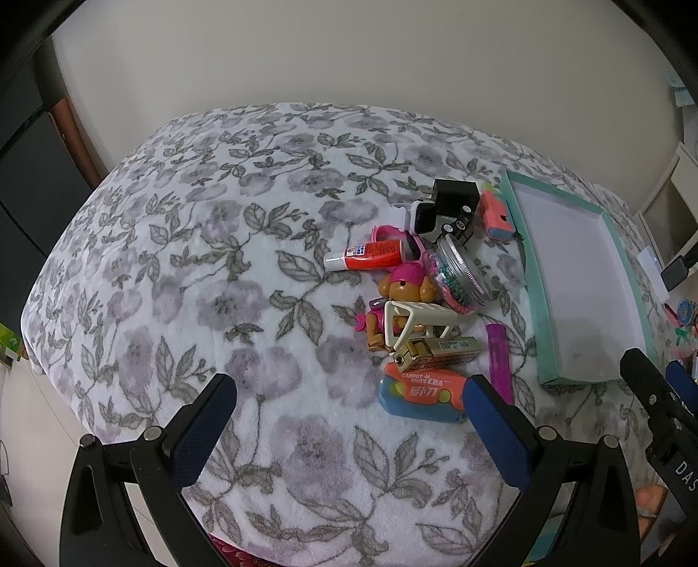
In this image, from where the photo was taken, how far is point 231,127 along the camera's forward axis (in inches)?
17.22

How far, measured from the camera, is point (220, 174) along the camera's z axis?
351 millimetres

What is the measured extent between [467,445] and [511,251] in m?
0.226

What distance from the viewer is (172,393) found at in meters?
0.202

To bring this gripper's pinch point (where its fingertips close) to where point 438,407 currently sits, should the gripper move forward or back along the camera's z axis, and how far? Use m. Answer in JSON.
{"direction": "forward", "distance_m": 0.053}

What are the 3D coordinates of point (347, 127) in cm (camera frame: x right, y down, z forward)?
(0.0, -30.8, 40.7)

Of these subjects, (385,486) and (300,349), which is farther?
(300,349)

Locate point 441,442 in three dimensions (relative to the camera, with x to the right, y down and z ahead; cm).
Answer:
(7.6, 11.6, 18.6)

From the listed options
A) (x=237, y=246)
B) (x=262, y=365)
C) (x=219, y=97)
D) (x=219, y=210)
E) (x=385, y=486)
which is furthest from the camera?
(x=219, y=97)

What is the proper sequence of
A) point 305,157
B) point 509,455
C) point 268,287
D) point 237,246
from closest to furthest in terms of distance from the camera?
point 509,455, point 268,287, point 237,246, point 305,157

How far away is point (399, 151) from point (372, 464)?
402 mm

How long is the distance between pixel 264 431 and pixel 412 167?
371 millimetres

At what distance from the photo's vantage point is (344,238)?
11.10 inches

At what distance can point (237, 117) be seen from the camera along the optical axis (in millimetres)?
462

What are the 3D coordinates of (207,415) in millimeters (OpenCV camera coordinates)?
(-50, 41, 80)

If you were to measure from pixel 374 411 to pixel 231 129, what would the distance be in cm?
56.1

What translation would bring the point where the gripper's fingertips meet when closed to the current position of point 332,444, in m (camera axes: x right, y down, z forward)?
(-0.012, 0.078, 0.058)

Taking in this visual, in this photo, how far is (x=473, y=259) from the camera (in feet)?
0.886

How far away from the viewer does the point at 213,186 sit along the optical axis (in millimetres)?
336

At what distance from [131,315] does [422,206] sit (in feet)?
1.128

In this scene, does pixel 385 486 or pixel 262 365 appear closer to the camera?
pixel 385 486

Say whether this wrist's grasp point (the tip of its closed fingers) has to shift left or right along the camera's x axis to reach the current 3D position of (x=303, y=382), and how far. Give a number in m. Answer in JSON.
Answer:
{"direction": "left", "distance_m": 0.036}

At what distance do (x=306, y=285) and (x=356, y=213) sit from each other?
10.8 centimetres

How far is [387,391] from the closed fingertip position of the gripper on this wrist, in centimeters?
7.5

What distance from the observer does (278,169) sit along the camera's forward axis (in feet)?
1.137

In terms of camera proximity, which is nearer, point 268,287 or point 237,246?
point 268,287

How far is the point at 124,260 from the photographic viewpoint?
0.916ft
